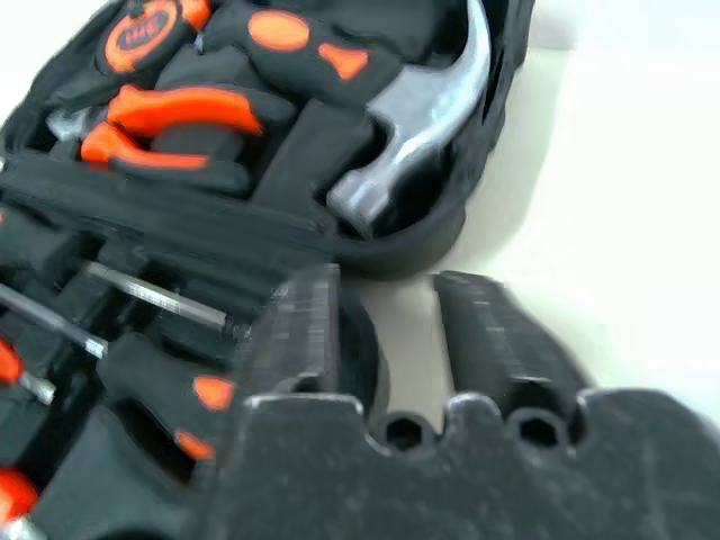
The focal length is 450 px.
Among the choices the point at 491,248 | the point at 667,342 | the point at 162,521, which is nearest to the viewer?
the point at 162,521

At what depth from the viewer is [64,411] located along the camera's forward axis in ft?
0.370

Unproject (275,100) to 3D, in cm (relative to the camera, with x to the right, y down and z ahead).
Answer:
(-2.7, -5.5, 15.0)

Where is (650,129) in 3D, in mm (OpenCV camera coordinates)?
(105, -48, 159)

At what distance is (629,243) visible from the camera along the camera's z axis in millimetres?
142

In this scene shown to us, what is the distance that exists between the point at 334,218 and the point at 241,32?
9.2cm

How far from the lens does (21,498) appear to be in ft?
0.421

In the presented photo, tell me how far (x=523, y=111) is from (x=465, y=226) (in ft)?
0.188

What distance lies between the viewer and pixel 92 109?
191 mm

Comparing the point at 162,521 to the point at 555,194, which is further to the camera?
the point at 555,194

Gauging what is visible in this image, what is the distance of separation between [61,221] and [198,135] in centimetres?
5.4

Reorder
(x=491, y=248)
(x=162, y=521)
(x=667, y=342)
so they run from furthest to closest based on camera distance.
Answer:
(x=491, y=248) → (x=667, y=342) → (x=162, y=521)

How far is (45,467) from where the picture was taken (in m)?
0.138

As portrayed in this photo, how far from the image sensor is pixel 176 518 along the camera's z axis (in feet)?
0.257

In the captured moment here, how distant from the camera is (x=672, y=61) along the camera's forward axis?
17.1 cm

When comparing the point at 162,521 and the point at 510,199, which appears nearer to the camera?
the point at 162,521

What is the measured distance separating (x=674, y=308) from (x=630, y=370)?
0.075 feet

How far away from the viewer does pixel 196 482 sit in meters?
0.082

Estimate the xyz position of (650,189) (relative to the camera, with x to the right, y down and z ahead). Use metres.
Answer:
(0.098, -0.025, 0.148)

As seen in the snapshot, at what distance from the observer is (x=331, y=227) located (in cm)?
12.9

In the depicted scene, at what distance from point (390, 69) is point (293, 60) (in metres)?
0.035

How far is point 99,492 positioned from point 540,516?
0.278 ft
